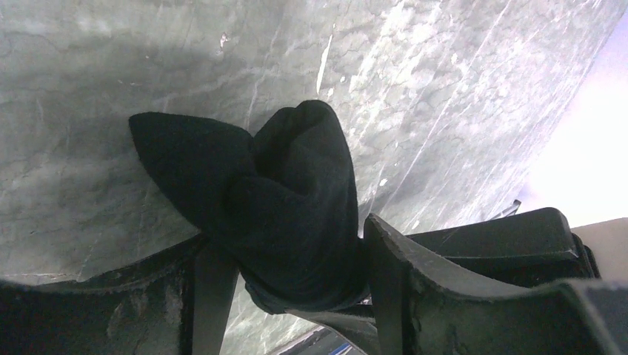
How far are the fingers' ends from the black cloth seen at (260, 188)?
5.5 centimetres

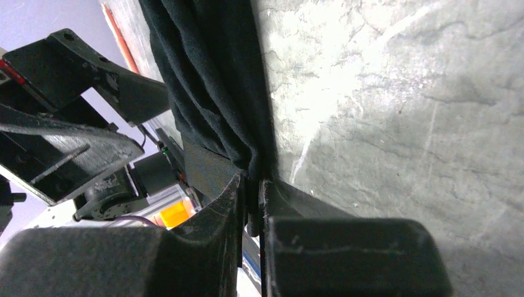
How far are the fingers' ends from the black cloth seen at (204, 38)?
7.7 centimetres

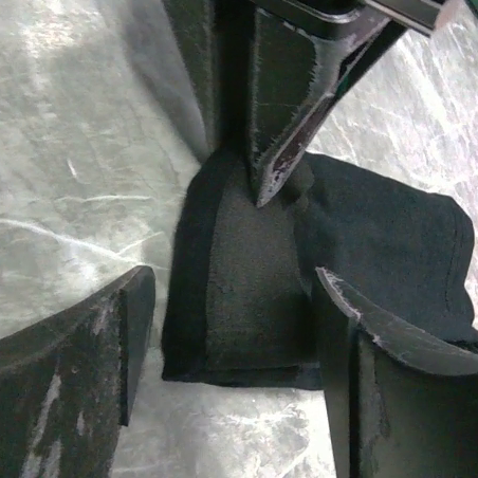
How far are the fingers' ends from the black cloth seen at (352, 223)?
8.5 centimetres

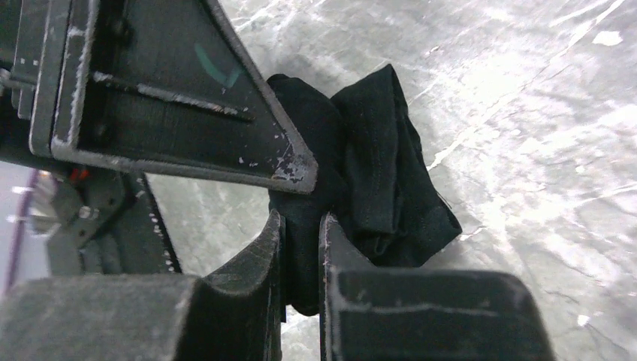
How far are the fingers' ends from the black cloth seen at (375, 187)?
3.2 centimetres

